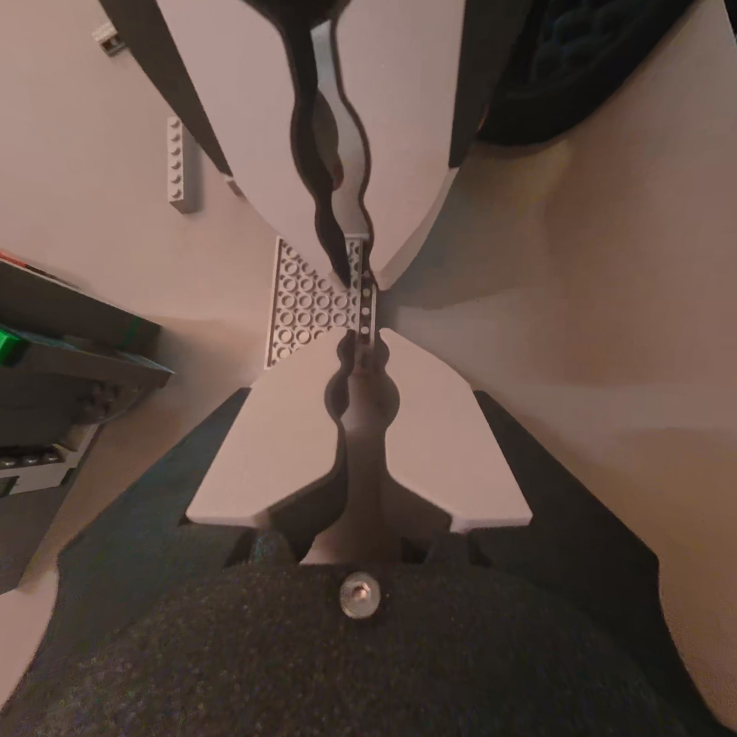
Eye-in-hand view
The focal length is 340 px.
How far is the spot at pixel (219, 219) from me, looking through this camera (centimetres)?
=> 17.1 cm
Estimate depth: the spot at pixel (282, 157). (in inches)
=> 3.7 in
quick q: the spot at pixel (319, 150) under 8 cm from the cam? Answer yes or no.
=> No
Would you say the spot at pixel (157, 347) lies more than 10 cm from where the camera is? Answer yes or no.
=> Yes
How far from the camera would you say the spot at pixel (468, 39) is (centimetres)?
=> 6.9 cm
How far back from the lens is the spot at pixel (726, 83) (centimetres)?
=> 15.5 cm
